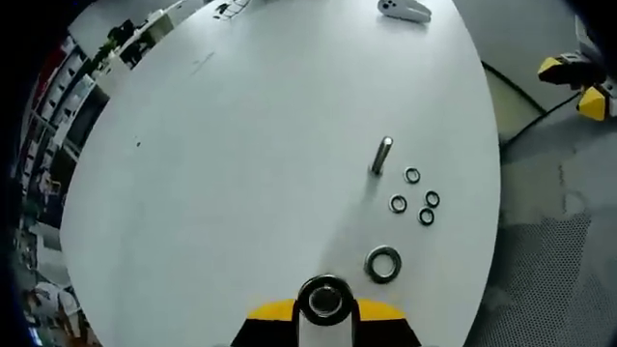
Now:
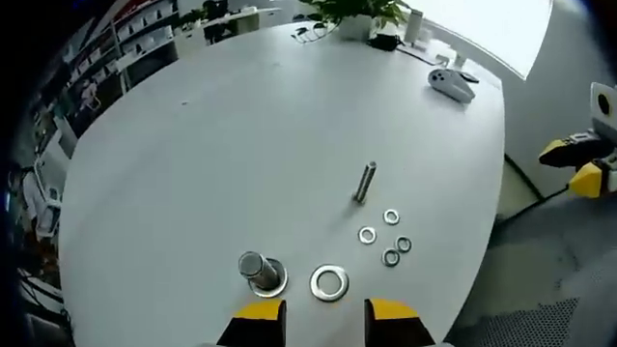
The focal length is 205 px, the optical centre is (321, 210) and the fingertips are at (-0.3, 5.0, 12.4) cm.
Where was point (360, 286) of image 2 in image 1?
[409, 255]
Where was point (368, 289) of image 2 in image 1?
[416, 255]
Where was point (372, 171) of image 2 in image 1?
[388, 146]
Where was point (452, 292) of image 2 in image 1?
[484, 229]
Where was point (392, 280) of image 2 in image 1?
[433, 238]
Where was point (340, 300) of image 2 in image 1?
[397, 276]
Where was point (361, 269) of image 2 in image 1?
[403, 238]
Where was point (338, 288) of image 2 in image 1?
[391, 266]
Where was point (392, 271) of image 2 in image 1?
[431, 228]
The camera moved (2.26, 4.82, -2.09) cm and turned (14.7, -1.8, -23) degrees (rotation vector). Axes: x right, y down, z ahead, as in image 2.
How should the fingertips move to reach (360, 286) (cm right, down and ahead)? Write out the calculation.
In image 1: (409, 255)
Lens distortion: small
Corrected for the turn = (409, 255) rotated by (-14.7, 1.8, 23) degrees = (388, 353)
Parallax in y = 353 - 286 = 67 px
Pixels from centre = 353 - 210 = 143 px
Depth = (focal length · move down - pixels from centre · move ahead) / parallax = (205 · 4.82 - 143 · (-2.09)) / 67 = (988.1 - (-298.87)) / 67 = 1286.97 / 67 = 19.2 cm
Right of the camera ≈ 3.9 cm
Down from the camera ≈ 7.6 cm
Offset = (right, down, depth) - fingertips = (3.9, 7.6, 19.2) - (-0.3, 5.0, 12.4) = (4.2, 2.6, 6.8) cm
Between the fingers? no
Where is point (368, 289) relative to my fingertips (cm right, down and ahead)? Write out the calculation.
In image 1: (416, 255)
Lens distortion: small
Corrected for the turn = (416, 255) rotated by (-14.7, 1.8, 23) degrees = (396, 356)
Parallax in y = 356 - 289 = 67 px
Pixels from centre = 356 - 210 = 146 px
Depth = (focal length · move down - pixels from centre · move ahead) / parallax = (205 · 4.82 - 146 · (-2.09)) / 67 = (988.1 - (-305.14)) / 67 = 1293.24 / 67 = 19.3 cm
Right of the camera ≈ 4.7 cm
Down from the camera ≈ 8.0 cm
Offset = (right, down, depth) - fingertips = (4.7, 8.0, 19.3) - (-0.3, 5.0, 12.4) = (5.0, 3.0, 6.9) cm
Between the fingers? no
